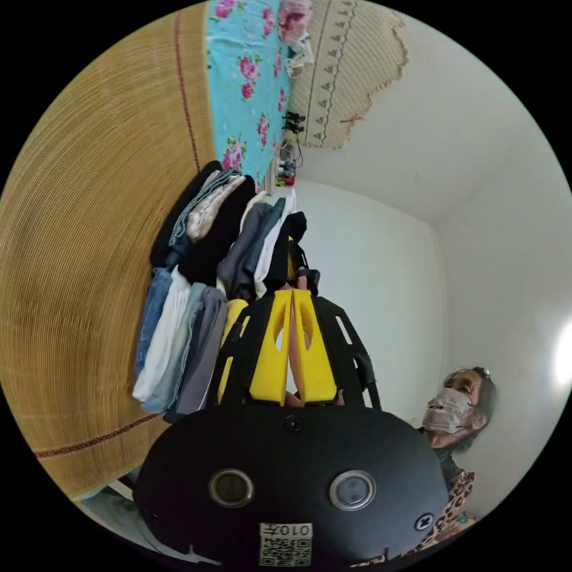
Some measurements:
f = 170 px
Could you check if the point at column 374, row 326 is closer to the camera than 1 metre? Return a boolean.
false
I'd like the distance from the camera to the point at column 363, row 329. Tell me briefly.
Looks like 1.55 metres.
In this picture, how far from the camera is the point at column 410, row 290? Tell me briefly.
1.74 metres from the camera.
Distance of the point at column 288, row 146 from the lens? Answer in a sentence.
It's about 1.50 metres away.
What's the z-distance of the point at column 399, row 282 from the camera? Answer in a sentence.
It's 1.75 metres away.
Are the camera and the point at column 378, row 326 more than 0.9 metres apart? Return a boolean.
true
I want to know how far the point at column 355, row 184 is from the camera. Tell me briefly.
Roughly 1.97 metres.
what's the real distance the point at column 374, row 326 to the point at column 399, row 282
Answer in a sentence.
The distance is about 0.65 metres.
